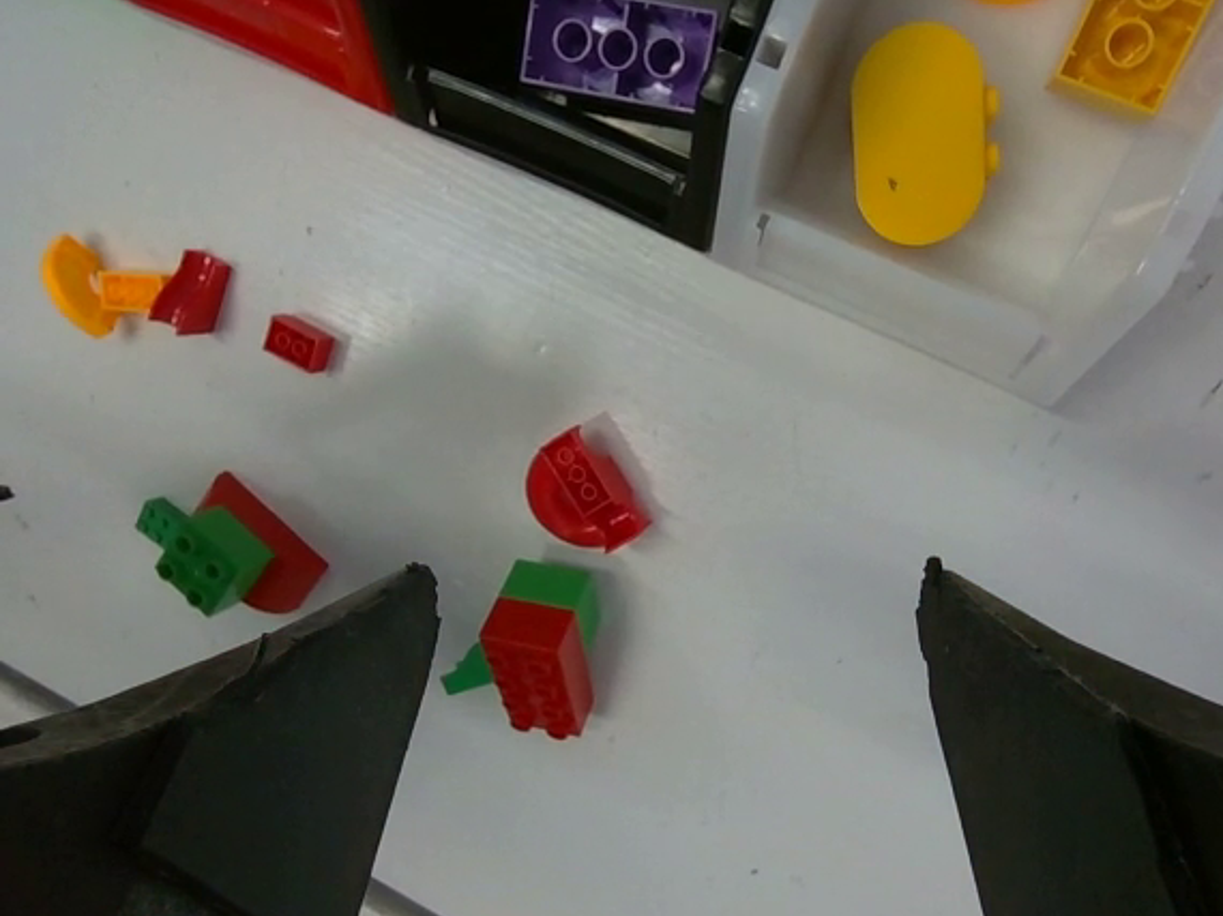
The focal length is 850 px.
How far does the red block lie from the point of view of this shot? No need to be exact.
Answer: 31 cm.
How wide does the red rounded brick measure? No need to be exact.
Answer: 4 cm.
How long would a straight line from the purple plate at x=619, y=39 to the red rounded brick at x=586, y=490 be? No need to be exact.
Answer: 16 cm.
depth from camera for the red rounded brick
No need to be exact.
Answer: 32 cm.
How far from the camera would you say the orange-yellow plate at x=1140, y=31 is? No need to be exact.
Answer: 25 cm.
